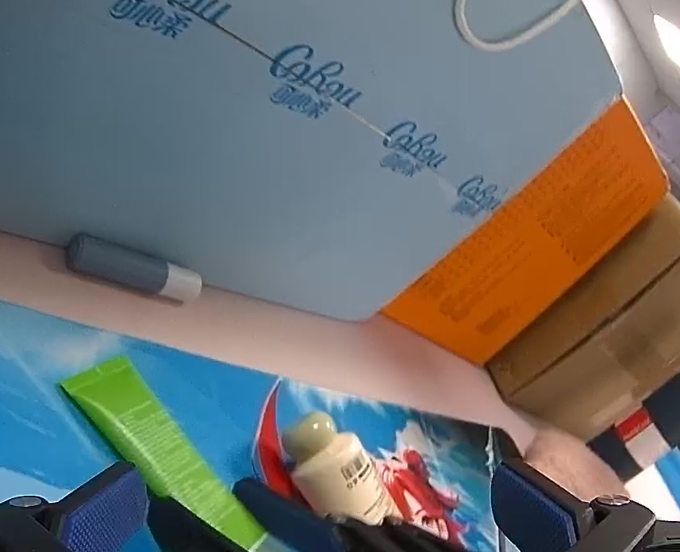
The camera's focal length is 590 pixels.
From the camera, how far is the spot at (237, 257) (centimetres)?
About 33.9 centimetres.
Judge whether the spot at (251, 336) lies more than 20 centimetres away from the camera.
Yep
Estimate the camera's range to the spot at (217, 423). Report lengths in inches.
Approximately 10.8 inches.
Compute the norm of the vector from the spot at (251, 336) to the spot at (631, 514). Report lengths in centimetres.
I get 28.2 centimetres.
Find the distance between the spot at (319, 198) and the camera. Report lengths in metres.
Estimated at 0.330 metres.
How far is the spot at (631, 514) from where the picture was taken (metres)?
Around 0.087 metres.
